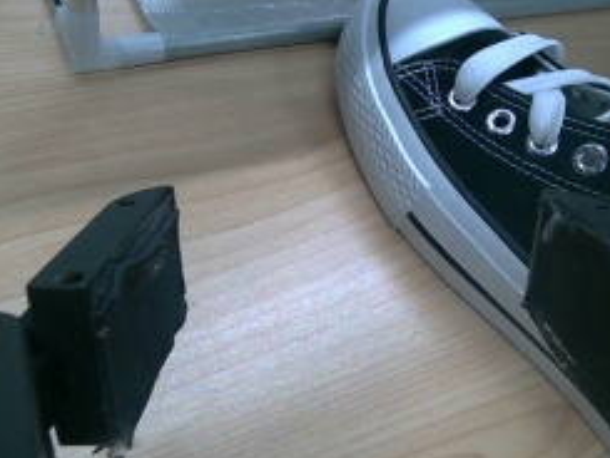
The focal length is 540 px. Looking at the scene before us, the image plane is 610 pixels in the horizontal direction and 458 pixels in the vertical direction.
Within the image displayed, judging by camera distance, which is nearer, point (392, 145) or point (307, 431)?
point (307, 431)

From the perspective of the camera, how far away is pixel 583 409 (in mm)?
174

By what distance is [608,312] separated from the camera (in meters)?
0.08

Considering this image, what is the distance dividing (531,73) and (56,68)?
0.18 metres

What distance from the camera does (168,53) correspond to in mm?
219

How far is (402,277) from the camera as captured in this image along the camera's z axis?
192mm

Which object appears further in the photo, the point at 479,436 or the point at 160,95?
the point at 160,95

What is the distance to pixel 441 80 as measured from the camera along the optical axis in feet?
0.69

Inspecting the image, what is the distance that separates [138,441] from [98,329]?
84 mm

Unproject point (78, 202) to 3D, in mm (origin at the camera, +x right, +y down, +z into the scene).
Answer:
(-74, -8, 178)

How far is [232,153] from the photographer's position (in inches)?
8.06

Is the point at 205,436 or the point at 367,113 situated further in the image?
the point at 367,113

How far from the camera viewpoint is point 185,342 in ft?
0.53

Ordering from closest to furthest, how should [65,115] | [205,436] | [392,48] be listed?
[205,436] → [65,115] → [392,48]

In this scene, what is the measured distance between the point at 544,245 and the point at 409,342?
0.291 feet

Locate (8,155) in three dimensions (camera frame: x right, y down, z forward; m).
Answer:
(-0.098, -0.024, 0.182)

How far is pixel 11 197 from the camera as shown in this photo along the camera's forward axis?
174mm

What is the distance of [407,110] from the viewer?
0.20 metres

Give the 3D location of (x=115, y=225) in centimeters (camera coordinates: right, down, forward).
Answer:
(-3.0, -0.1, 8.8)

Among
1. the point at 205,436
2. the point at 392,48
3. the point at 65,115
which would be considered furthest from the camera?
the point at 392,48

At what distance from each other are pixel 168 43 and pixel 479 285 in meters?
0.15

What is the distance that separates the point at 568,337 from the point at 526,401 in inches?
3.84

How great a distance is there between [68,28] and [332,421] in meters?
0.16
